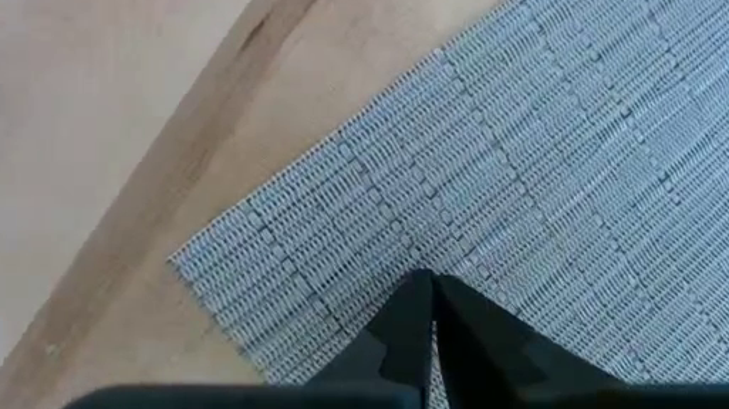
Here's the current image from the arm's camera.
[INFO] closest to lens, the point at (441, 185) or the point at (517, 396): The point at (517, 396)
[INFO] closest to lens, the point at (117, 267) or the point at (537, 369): The point at (537, 369)
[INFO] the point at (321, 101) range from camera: 100mm
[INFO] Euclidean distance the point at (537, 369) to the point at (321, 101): 68mm
